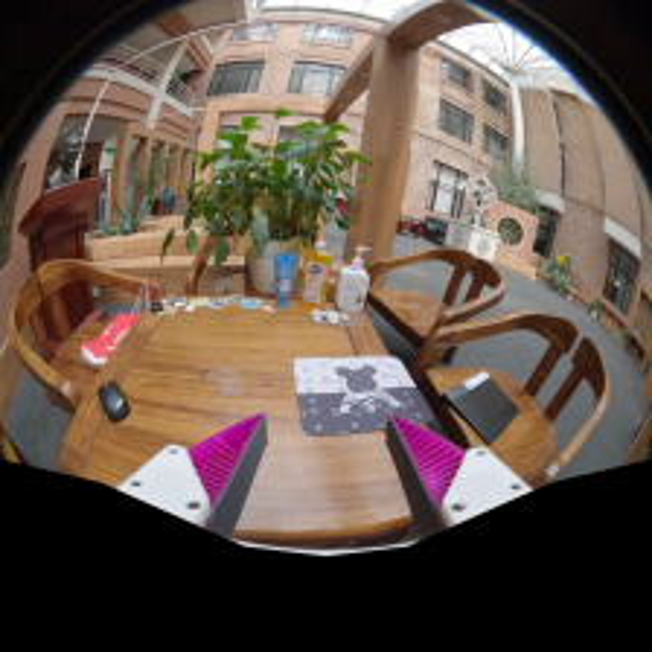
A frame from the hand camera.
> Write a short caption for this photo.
A robot gripper reaches over a wooden table in a bright indoor courtyard.
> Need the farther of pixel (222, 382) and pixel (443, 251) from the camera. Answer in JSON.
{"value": "pixel (443, 251)"}
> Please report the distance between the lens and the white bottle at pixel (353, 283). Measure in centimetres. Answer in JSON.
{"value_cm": 73.5}
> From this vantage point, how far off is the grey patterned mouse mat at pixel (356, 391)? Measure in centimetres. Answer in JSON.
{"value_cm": 48.2}
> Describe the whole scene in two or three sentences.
A wooden table surrounded by wooden chairs stands in a courtyard with a glass roof and brick walls. On the table are a computer mouse, a patterned mat, several bottles and some small items along the far edge, with a large leafy potted plant behind them. Two gripper fingers with magenta inner surfaces reach in from the bottom of the view.
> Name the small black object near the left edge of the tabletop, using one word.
Mouse
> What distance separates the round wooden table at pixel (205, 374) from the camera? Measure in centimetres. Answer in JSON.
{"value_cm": 45.9}
